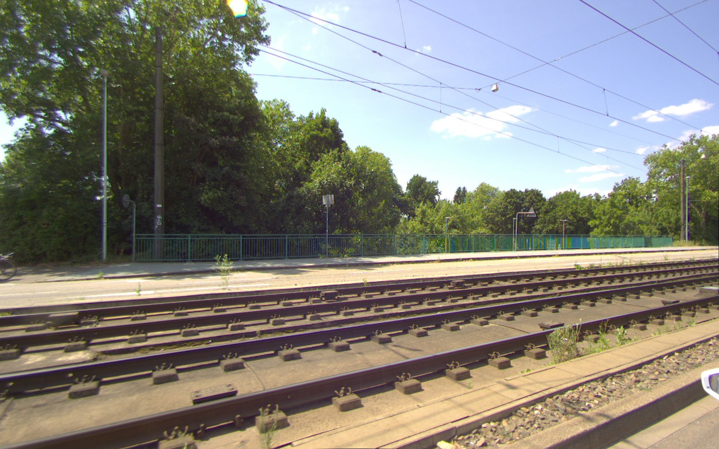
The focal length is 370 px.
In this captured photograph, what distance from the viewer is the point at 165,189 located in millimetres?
19546

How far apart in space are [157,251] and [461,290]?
1603 cm

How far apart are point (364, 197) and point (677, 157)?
166 feet

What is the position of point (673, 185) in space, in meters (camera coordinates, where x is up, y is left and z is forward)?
(5.77, -45.07, 53.38)

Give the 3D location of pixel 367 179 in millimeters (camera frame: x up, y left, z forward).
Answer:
(3147, -331, 25046)

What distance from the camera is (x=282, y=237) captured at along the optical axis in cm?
2311

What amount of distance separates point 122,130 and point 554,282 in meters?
23.1

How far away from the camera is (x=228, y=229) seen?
21785 mm

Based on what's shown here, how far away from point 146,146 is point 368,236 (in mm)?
14541

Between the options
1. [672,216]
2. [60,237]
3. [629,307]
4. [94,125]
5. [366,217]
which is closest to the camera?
[629,307]

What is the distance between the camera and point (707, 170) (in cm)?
4998

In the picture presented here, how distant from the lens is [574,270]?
13.7 m

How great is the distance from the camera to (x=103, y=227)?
703 inches

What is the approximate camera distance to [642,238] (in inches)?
1648

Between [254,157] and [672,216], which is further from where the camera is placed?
[672,216]

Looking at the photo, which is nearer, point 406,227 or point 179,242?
point 179,242

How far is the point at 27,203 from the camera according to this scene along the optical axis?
17.9 m

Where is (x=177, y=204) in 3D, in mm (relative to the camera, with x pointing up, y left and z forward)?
(1213, 10301, 20585)

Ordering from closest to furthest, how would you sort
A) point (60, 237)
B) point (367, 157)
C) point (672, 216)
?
1. point (60, 237)
2. point (367, 157)
3. point (672, 216)

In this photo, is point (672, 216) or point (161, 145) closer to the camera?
point (161, 145)

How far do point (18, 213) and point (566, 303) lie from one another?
76.7 ft

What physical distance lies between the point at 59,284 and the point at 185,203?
1033 cm

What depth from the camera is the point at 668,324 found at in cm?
537
